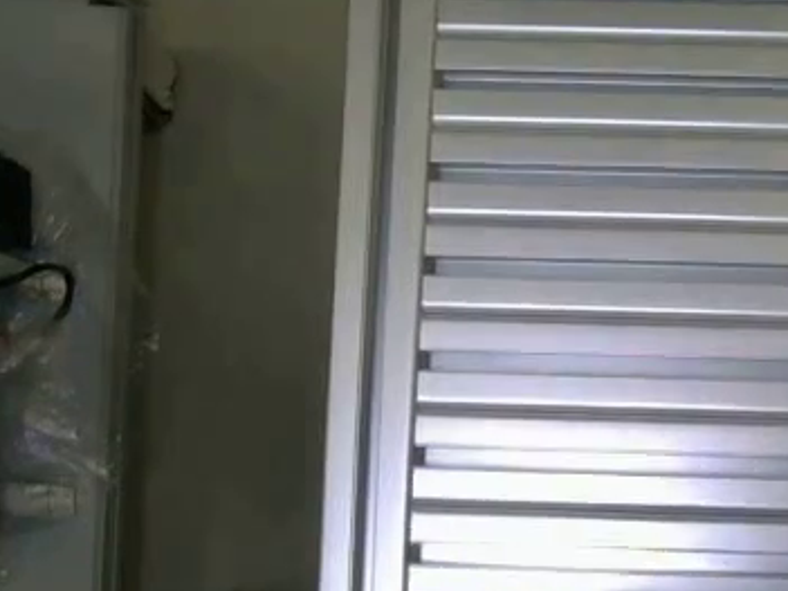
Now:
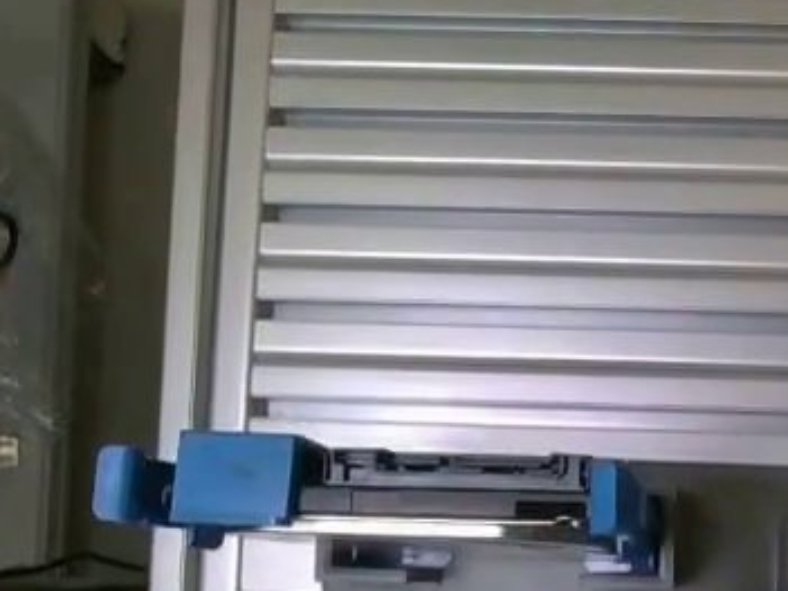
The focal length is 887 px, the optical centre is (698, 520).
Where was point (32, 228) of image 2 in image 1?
[87, 279]
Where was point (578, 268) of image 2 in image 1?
[731, 415]
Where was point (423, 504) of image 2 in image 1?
out of view
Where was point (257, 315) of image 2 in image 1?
[412, 460]
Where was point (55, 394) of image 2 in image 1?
[109, 444]
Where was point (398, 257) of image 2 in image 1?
[552, 403]
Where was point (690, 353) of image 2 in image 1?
out of view
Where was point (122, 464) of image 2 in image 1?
out of view
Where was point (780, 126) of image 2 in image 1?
out of view
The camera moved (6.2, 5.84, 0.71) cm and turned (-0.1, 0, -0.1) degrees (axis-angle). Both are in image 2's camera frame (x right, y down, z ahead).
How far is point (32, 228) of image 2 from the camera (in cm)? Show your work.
Match in image 1: (87, 279)
Lens distortion: too large to triangulate
Estimated depth ~ 105.7 cm
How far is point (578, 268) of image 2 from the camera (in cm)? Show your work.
Match in image 1: (731, 415)
Lens distortion: small
Without the rotation = (731, 415) rotated by (0.1, 0, 0.1) degrees = (731, 413)
Shift in x = 731 - 578 = 153 px
Pixels from centre = 731 - 698 = 33 px
Depth = (focal length * move right - pixels from centre * move ahead) / shift = (887 * 6.2 - 33 * 0.71) / 153 = (5499.4 - 23.43) / 153 = 5475.97 / 153 = 35.8 cm
